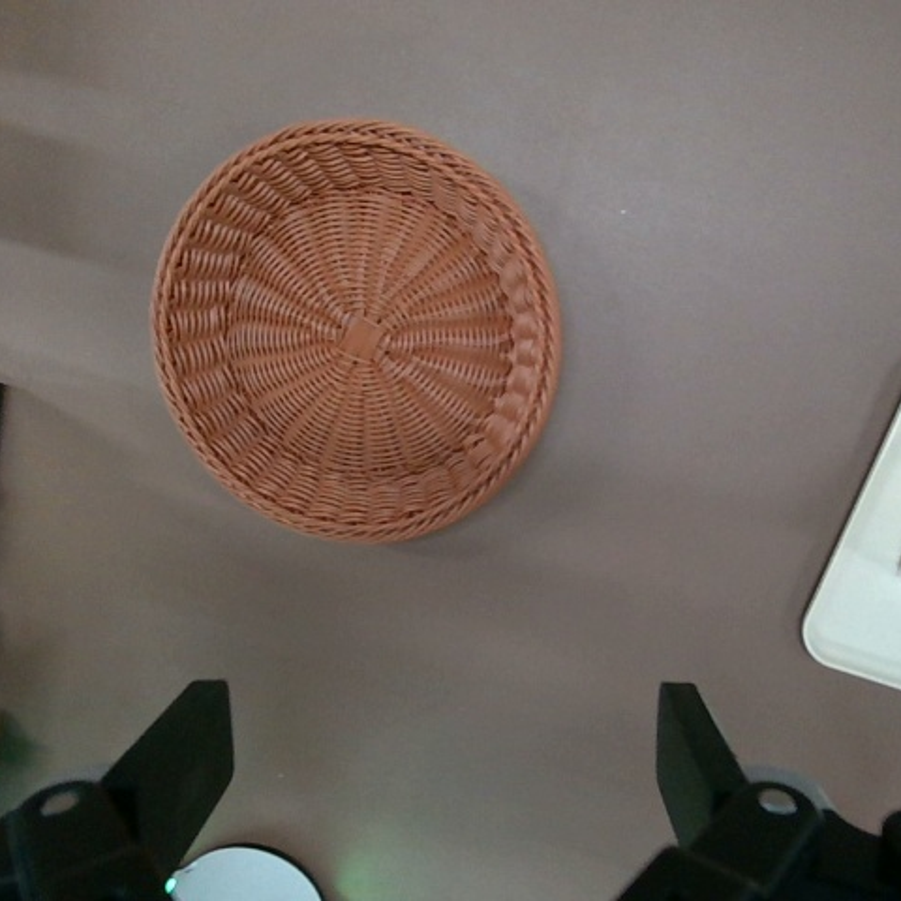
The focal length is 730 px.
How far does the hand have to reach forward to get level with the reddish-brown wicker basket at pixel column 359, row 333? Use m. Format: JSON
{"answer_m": 0.412}
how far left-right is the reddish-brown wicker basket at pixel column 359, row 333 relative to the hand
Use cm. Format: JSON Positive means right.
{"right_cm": -9.6}
